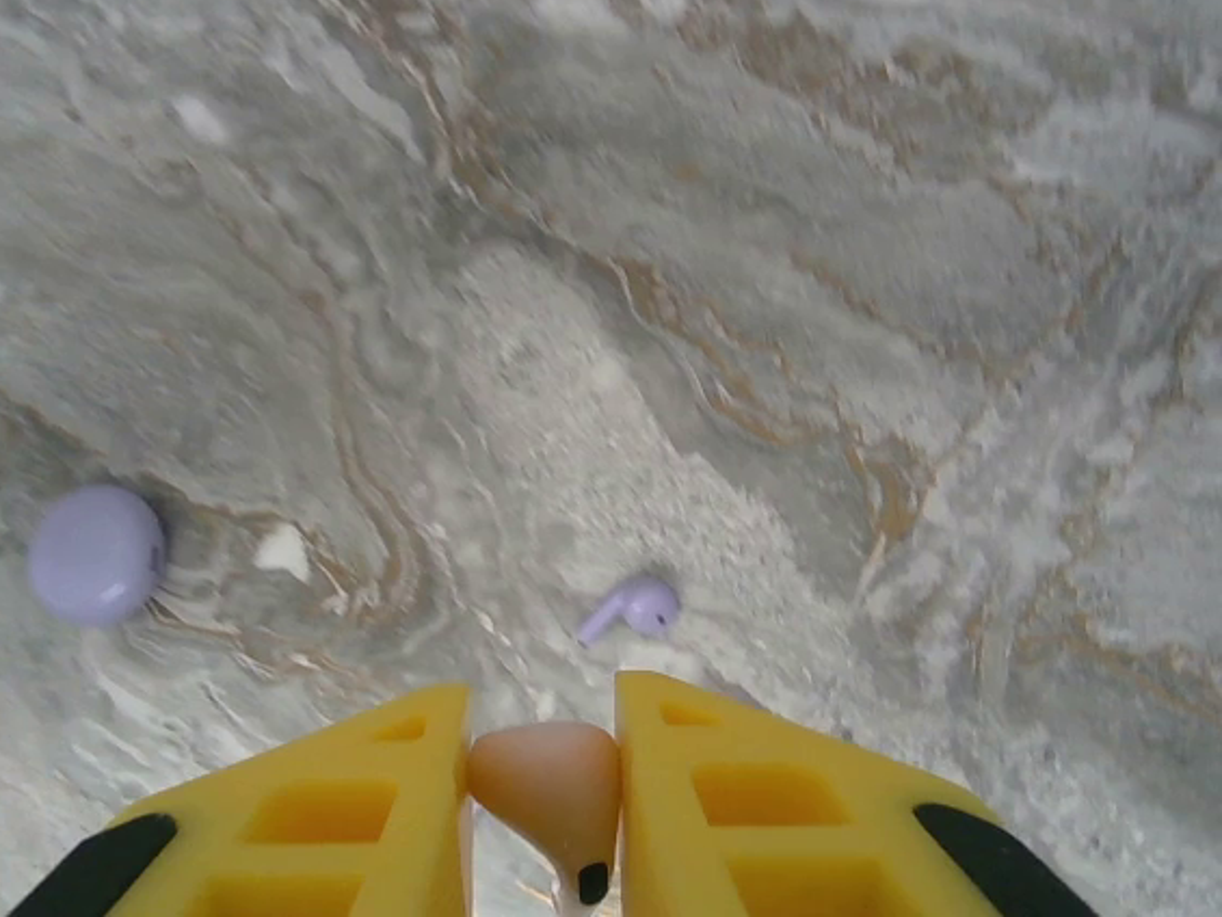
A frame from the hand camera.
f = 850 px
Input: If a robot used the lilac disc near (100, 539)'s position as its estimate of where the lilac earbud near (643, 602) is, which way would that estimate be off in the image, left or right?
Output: Left
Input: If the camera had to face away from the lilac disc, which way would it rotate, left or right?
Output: Right
